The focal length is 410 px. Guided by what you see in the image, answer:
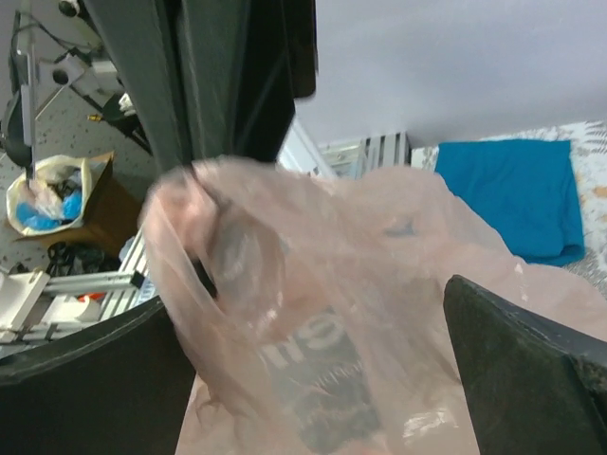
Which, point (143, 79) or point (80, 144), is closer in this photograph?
point (143, 79)

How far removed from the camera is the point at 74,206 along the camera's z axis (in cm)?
176.3

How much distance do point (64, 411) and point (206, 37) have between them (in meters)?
0.08

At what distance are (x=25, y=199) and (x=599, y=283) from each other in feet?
6.66

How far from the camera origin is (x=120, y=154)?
7.400 ft

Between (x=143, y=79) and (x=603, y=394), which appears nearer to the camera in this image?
(x=603, y=394)

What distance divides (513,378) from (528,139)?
0.63 meters

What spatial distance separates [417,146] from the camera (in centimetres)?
79.4

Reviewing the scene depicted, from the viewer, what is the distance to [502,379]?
0.315ft

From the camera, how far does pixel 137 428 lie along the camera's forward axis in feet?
0.31

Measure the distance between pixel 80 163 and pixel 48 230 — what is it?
12.07 inches

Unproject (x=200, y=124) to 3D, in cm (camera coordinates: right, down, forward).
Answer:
(-2.4, -2.4, 9.9)

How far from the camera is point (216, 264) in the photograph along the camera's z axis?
0.339 feet

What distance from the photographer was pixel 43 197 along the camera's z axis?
1.73m

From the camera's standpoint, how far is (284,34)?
0.421ft

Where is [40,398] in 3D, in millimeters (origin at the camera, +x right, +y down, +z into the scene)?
(-40, 26, 65)

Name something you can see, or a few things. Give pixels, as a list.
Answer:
- bag (349, 284)

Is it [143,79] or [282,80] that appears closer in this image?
[143,79]
